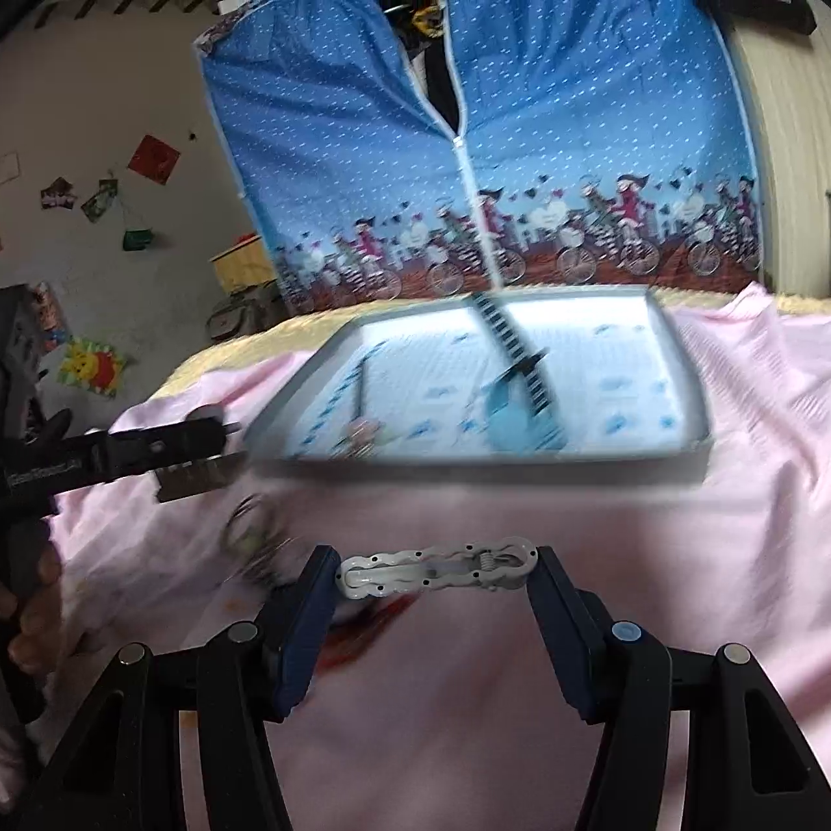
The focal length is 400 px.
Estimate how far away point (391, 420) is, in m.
0.327
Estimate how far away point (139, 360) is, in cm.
172.5
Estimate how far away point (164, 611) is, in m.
0.174
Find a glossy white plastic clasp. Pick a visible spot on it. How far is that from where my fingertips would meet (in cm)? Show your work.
Where the fingertips would meet: pixel (437, 562), depth ≈ 12.9 cm
Glossy white plastic clasp: pixel (437, 574), depth ≈ 10.9 cm
Ahead = object depth - fingertip depth = 10.9 - 12.9 = -2.0 cm
Right of the fingertips ≈ 0.0 cm
Down from the fingertips ≈ -0.2 cm
Straight-line distance = √(ahead² + right² + down²) = √((-2.0)² + 0.0² + (-0.2)²) = 2.0 cm
